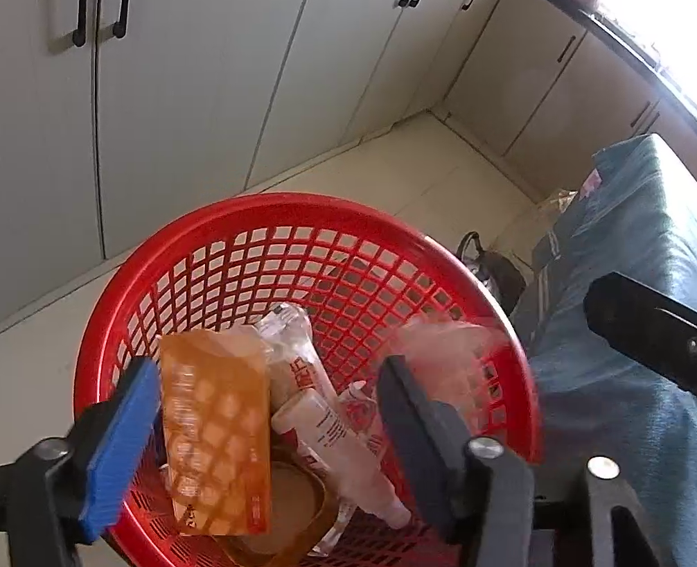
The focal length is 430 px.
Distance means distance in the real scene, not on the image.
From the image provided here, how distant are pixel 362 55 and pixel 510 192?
979mm

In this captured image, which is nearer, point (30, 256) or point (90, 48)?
point (90, 48)

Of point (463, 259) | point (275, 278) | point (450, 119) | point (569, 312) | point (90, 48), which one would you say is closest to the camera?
point (275, 278)

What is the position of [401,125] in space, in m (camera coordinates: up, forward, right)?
(0.612, 1.588, 0.224)

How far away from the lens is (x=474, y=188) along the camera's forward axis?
5.086ft

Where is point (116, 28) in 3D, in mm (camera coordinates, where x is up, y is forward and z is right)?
(313, 393, -271)

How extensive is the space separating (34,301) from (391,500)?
76.3 centimetres

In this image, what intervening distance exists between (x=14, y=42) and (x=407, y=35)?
0.986m

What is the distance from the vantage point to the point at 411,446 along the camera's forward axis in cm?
9.3

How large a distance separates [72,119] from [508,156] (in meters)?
1.653

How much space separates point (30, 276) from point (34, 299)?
77mm

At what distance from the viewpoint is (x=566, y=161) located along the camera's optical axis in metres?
1.525

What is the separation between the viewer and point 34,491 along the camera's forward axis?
0.054m

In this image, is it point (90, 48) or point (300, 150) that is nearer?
point (90, 48)

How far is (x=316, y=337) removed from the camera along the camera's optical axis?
27.8 cm

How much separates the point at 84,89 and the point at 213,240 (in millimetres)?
427

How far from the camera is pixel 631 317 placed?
10.7cm

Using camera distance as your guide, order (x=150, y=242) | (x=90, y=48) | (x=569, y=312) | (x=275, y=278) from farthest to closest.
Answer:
(x=90, y=48) → (x=569, y=312) → (x=275, y=278) → (x=150, y=242)

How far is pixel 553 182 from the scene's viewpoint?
1604 millimetres

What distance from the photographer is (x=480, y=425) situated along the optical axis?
0.215 metres

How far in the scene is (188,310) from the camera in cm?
21.5

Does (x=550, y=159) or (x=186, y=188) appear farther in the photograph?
(x=550, y=159)

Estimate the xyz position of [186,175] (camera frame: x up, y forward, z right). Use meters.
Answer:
(0.213, 0.773, -0.313)
